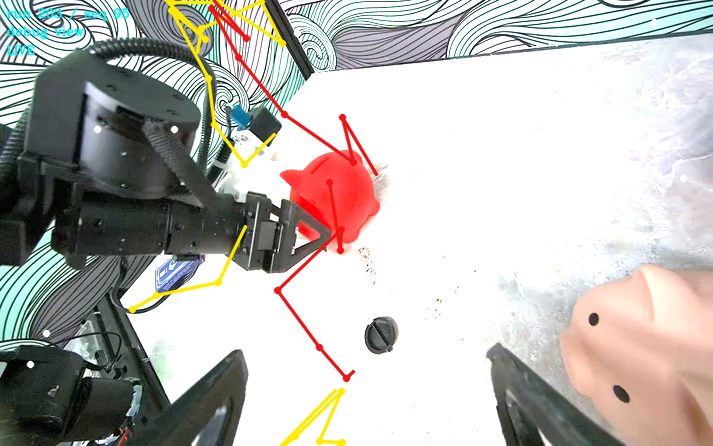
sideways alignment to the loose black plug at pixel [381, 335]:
Right by 19 mm.
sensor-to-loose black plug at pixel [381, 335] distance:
275 mm.
